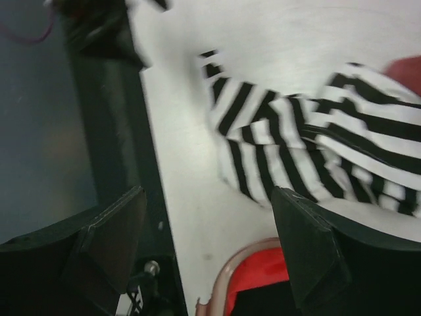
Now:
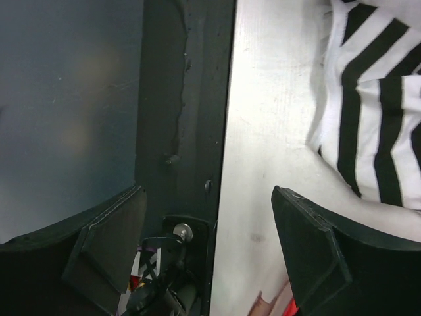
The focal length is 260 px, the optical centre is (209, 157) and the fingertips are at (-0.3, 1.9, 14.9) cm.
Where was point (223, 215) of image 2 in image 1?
[179, 245]
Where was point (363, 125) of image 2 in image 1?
[245, 158]
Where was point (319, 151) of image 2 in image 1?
[226, 181]
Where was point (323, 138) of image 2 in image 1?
[225, 172]
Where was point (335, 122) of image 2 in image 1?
[228, 159]
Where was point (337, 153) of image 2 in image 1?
[237, 180]
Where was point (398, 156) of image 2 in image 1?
[274, 174]
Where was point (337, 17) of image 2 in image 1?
[204, 90]
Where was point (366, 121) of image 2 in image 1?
[246, 155]
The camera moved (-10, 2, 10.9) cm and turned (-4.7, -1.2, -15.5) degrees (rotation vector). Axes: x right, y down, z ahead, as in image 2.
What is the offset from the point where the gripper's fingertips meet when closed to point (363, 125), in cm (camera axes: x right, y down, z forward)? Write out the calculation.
In image 1: (245, 158)
Lens distortion: small
Without the rotation = (245, 158) rotated by (4.7, 1.2, 15.5) degrees = (252, 147)
Disparity in x = 252 − 363 = -111 px
Pixels from centre = 252 − 209 = 43 px
Depth = (focal length × move right − pixels from centre × move ahead) / disparity = (260 × (-10) − 43 × 10.9) / (-111) = (-2600 − 468.7) / (-111) = -3068.7 / (-111) = 27.6 cm
Right of the camera ≈ 16.5 cm
Down from the camera ≈ -3.4 cm
From the fingertips = (right, down, depth) − fingertips = (16.5, -3.4, 27.6) − (-0.3, 1.9, 14.9) = (16.8, -5.3, 12.7) cm
Would the fingertips close on that exact spot? no
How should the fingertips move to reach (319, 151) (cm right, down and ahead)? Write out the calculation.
In image 1: (226, 181)
Lens distortion: small
Without the rotation = (226, 181) rotated by (4.7, 1.2, 15.5) degrees = (227, 164)
Disparity in x = 227 − 319 = -92 px
Pixels from centre = 227 − 209 = 18 px
Depth = (focal length × move right − pixels from centre × move ahead) / disparity = (260 × (-10) − 18 × 10.9) / (-92) = (-2600 − 196.2) / (-92) = -2796.2 / (-92) = 30.4 cm
Right of the camera = (x − centre x) × depth / focal length = (319 − 209) × 30.4 / 260 = 12.9 cm
Down from the camera = (y − centre y) × depth / focal length = (151 − 157) × 30.4 / 260 = -0.7 cm
From the fingertips = (right, down, depth) − fingertips = (12.9, -0.7, 30.4) − (-0.3, 1.9, 14.9) = (13.2, -2.6, 15.5) cm
Would the fingertips close on that exact spot? no
